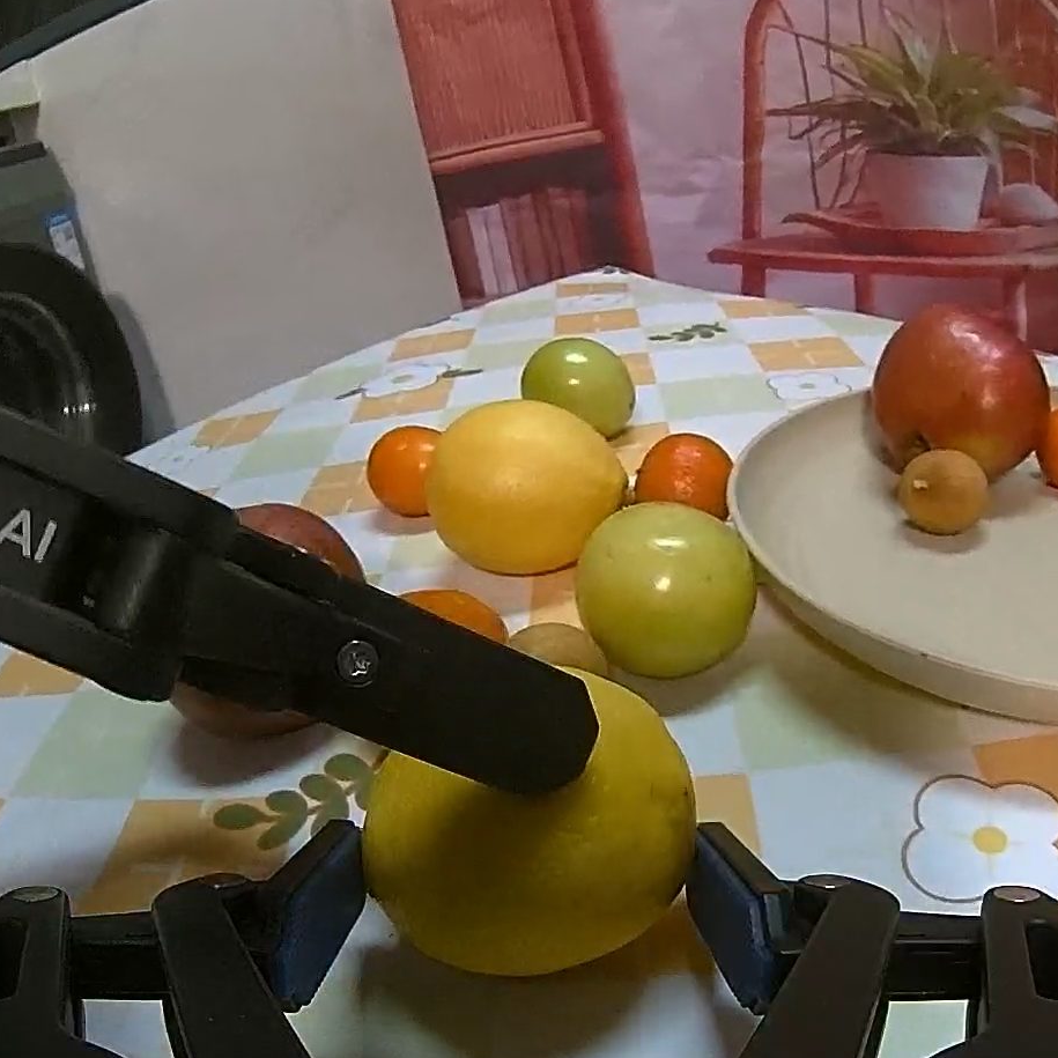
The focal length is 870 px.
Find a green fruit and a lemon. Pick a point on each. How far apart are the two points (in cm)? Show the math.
Green fruit: pixel (576, 375), depth ≈ 34.8 cm
Lemon: pixel (493, 881), depth ≈ 12.3 cm
Offset in the image plane ≈ 14.7 cm
Depth offset = 34.8 - 12.3 = 22.5 cm
Total distance = sqrt(offset in the image plane^2 + depth offset^2) = sqrt(14.7^2 + 22.5^2) = 26.9 cm
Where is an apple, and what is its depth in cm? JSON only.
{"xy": [955, 380], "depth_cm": 24.6}
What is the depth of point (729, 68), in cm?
71.6
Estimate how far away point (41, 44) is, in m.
1.015
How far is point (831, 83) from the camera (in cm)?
70.9
